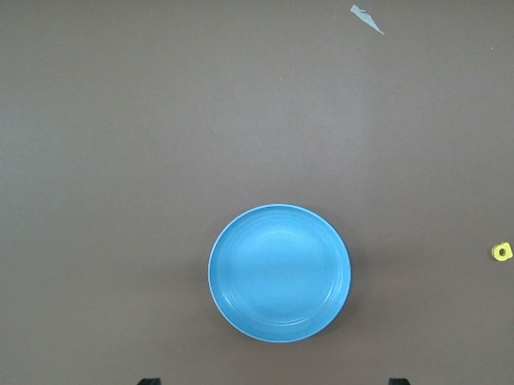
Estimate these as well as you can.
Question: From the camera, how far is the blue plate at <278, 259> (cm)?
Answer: 54.5 cm.

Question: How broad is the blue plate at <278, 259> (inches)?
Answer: I'd estimate 7.7 in.

